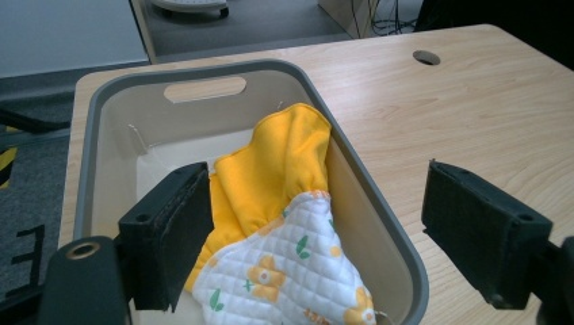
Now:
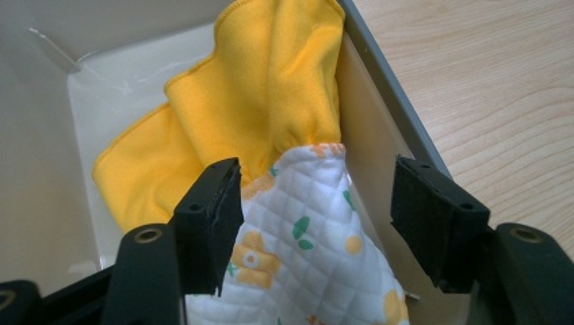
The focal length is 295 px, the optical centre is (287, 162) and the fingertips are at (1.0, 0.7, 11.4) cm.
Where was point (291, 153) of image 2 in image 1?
[298, 197]
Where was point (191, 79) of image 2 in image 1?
[233, 158]
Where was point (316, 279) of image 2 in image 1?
[311, 279]
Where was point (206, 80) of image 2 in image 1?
[242, 160]
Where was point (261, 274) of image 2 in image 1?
[271, 288]
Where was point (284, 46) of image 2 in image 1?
[296, 138]
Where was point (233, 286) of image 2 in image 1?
[248, 300]
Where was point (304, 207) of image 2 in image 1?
[304, 230]
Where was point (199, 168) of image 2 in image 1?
[231, 216]
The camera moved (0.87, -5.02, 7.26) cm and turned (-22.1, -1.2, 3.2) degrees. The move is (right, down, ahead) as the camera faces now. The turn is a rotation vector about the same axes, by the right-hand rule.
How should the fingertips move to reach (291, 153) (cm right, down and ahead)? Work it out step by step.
Match in image 1: (298, 197)
Lens distortion: small
Corrected for the turn = (298, 197) rotated by (22.1, 1.2, -3.2) degrees = (303, 80)
Parallax in y = 80 - 153 = -73 px
Pixels from centre = 80 - 162 = -82 px
Depth = (focal length · move down - pixels from centre · move ahead) / parallax = (295 · (-5.02) - (-82) · 7.26) / (-73) = (-1480.9 - (-595.32)) / (-73) = -885.58 / (-73) = 12.1 cm
Right of the camera = (x - centre x) · depth / focal length = (291 - 287) · 12.1 / 295 = 0.2 cm
Down from the camera = (y - centre y) · depth / focal length = (153 - 162) · 12.1 / 295 = -0.4 cm
From the fingertips = (right, down, depth) - fingertips = (0.2, -0.4, 12.1) - (1.0, 0.7, 11.4) = (-0.8, -1.1, 0.7) cm
Between the fingers? maybe
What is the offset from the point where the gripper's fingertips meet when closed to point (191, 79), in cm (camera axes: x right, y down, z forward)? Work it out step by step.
Match in image 1: (233, 158)
Lens distortion: small
Corrected for the turn = (233, 158) rotated by (22.1, 1.2, -3.2) degrees = (232, 41)
Parallax in x = 232 - 191 = 41 px
Pixels from centre = 232 - 287 = -55 px
Depth = (focal length · move right - pixels from centre · move ahead) / parallax = (295 · 0.87 - (-55) · 7.26) / 41 = (256.65 - (-399.3)) / 41 = 655.95 / 41 = 16.0 cm
Right of the camera = (x - centre x) · depth / focal length = (191 - 287) · 16.0 / 295 = -5.2 cm
Down from the camera = (y - centre y) · depth / focal length = (79 - 162) · 16.0 / 295 = -4.5 cm
From the fingertips = (right, down, depth) - fingertips = (-5.2, -4.5, 16.0) - (1.0, 0.7, 11.4) = (-6.2, -5.2, 4.6) cm
Between the fingers? no
